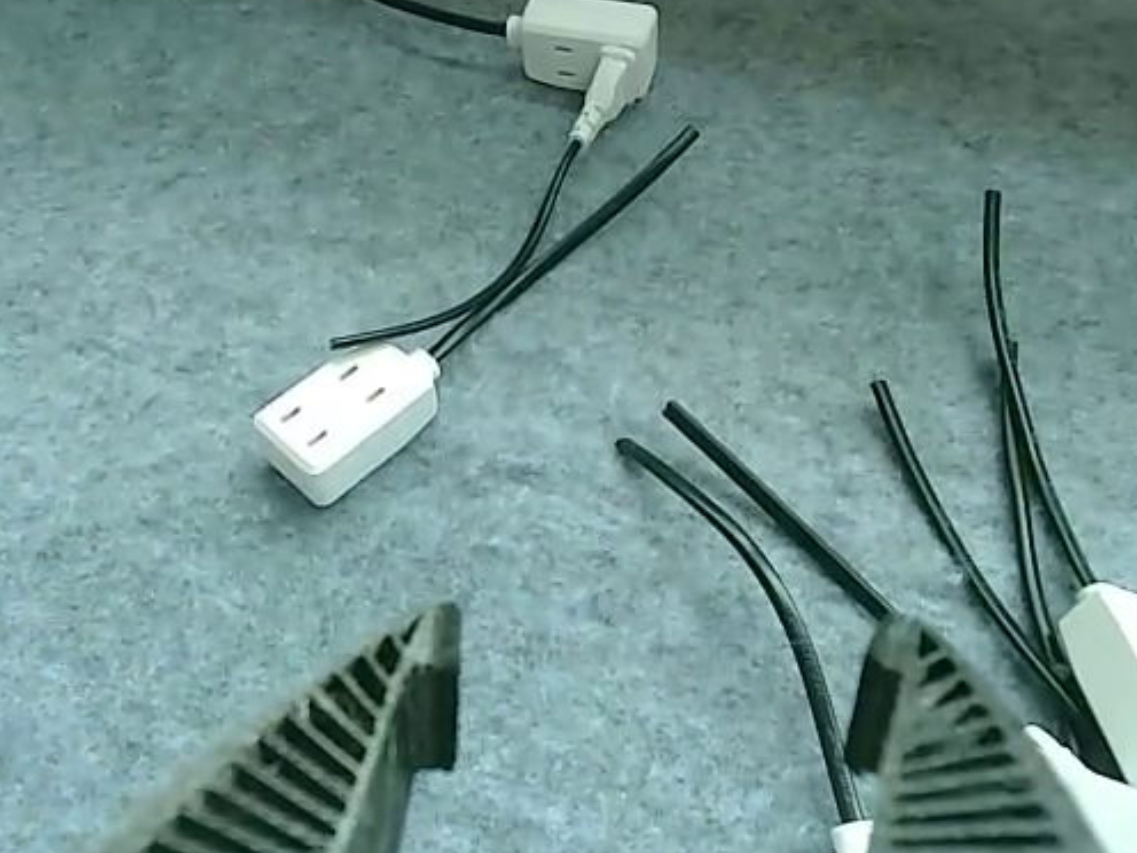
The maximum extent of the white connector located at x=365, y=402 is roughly 5.6 centimetres.
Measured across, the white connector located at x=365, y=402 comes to 3.4 centimetres.
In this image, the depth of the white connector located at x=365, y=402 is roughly 30.1 centimetres.
